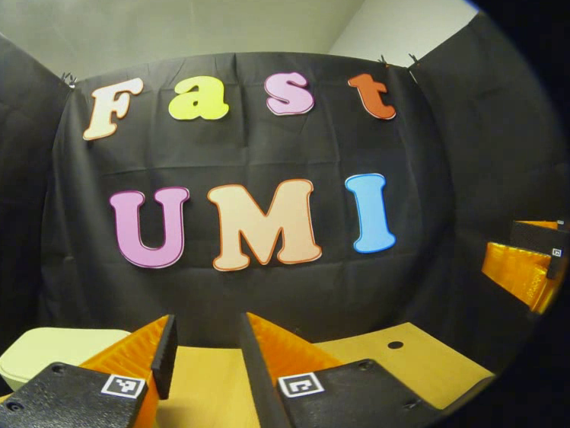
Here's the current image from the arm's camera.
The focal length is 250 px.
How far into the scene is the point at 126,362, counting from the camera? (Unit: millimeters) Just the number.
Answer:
71
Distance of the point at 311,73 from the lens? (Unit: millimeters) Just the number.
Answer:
847
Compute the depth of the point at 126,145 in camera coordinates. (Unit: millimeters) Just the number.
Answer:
712
